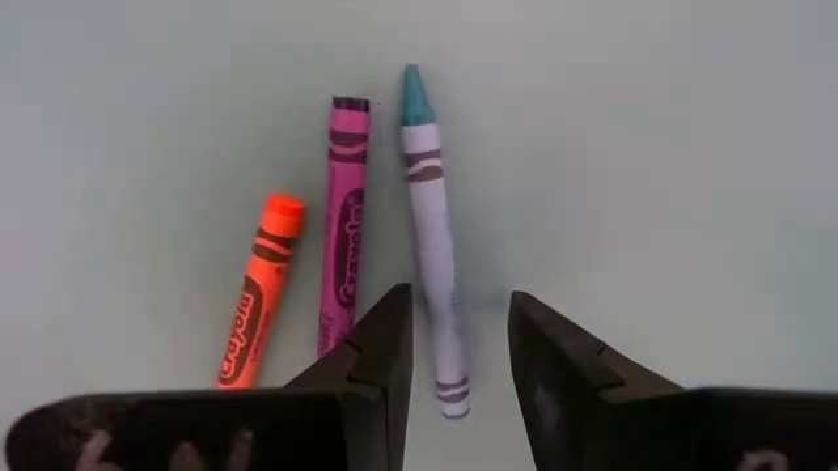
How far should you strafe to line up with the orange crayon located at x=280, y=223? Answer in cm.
From here, 4.2cm to the left.
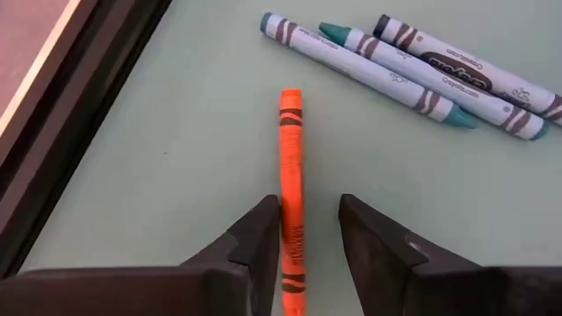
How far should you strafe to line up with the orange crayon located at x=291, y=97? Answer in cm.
From here, 0.7cm to the left.
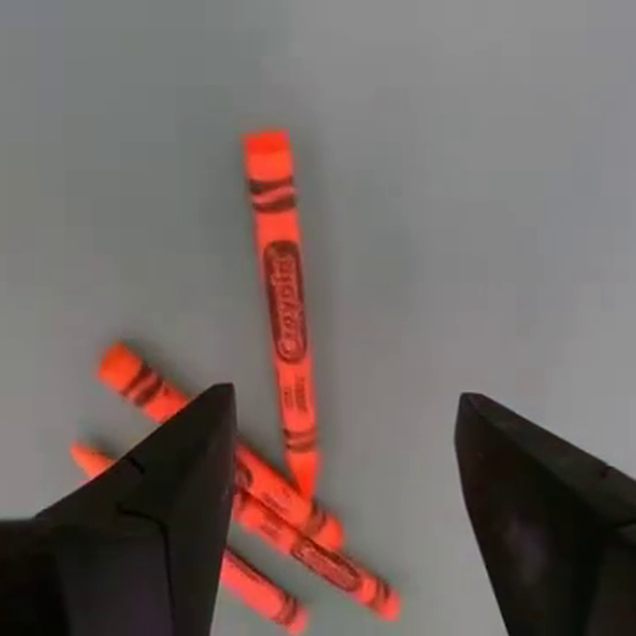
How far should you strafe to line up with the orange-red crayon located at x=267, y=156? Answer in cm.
From here, 1.6cm to the left.
